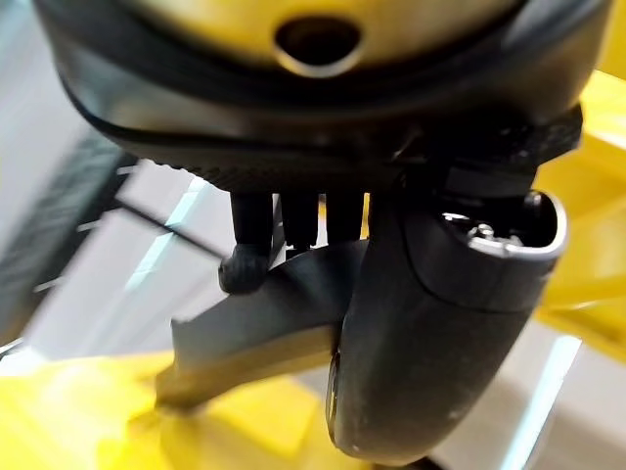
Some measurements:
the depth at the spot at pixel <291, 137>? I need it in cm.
around 5.4 cm

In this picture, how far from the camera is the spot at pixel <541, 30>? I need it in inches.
around 1.6 in

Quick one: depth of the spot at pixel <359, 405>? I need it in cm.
around 9.5 cm

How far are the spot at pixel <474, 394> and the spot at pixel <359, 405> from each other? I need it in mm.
around 35 mm

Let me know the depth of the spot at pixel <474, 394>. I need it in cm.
around 8.1 cm

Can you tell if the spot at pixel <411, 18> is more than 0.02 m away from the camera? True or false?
true

